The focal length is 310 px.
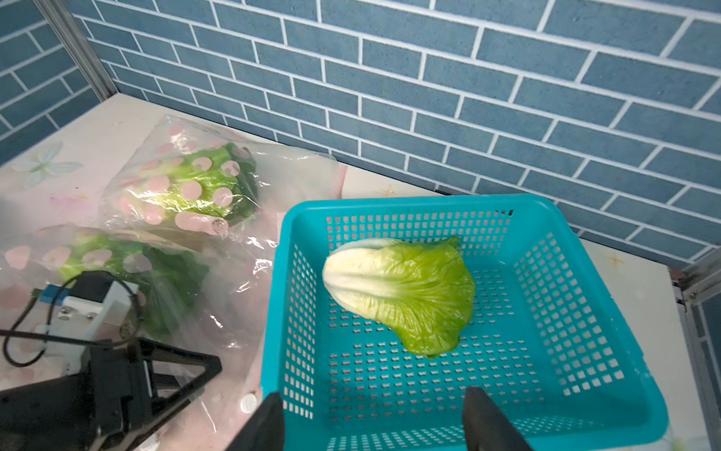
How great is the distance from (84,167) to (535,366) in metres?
0.79

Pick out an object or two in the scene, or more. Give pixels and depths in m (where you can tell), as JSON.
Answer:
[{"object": "teal basket", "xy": [541, 321], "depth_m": 0.392}, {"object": "small white cap", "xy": [249, 402]}]

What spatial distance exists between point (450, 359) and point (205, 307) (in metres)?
0.33

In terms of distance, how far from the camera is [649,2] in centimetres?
28.9

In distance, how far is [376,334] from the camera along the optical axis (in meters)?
0.40

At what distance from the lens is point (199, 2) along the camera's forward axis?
493 mm

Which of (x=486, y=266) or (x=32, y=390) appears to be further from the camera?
(x=486, y=266)

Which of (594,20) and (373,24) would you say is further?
(373,24)

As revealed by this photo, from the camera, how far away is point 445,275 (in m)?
0.34

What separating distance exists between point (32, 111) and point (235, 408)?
702 millimetres

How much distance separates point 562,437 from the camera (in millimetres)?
247

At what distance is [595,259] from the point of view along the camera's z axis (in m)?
0.47

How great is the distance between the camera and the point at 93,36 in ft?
2.09

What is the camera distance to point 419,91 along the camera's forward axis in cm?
44.8

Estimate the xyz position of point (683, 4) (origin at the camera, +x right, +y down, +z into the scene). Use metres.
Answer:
(0.303, -0.193, 0.281)

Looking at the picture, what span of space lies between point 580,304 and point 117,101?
0.92 meters

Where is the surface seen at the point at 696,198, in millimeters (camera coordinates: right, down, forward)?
(444, -34, 395)

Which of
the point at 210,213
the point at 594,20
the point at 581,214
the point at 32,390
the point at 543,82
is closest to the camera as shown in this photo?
the point at 32,390
